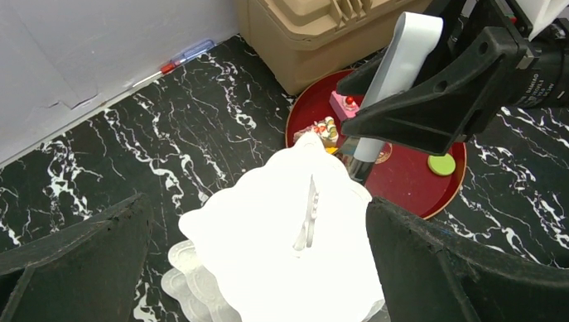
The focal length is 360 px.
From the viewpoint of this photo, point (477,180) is 62.0 centimetres away.
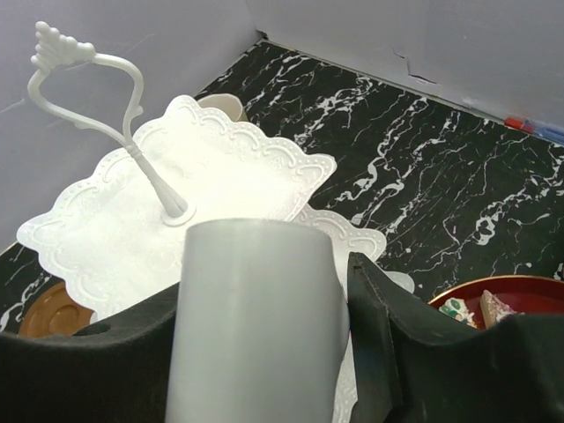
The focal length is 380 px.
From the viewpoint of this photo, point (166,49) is 72.0 centimetres away.
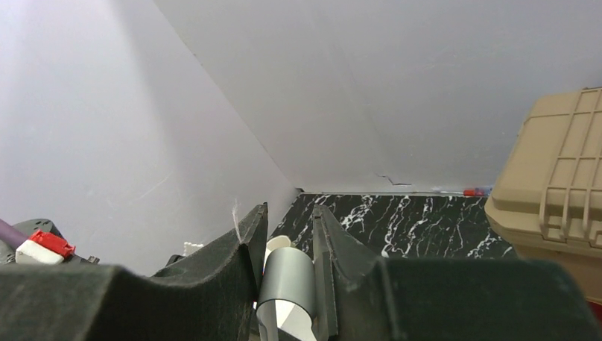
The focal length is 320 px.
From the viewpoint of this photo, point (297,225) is 92.8 centimetres away.
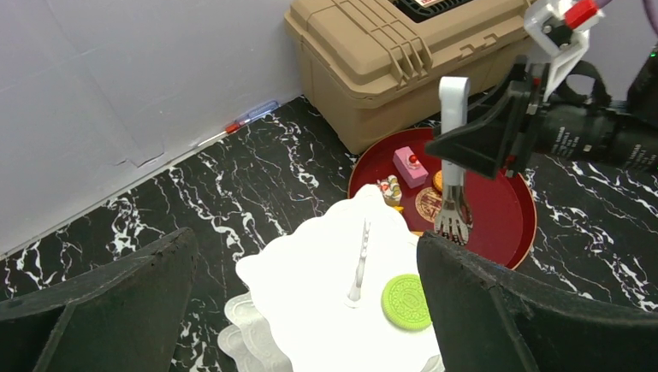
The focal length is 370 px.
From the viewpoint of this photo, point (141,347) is 9.8 centimetres away.
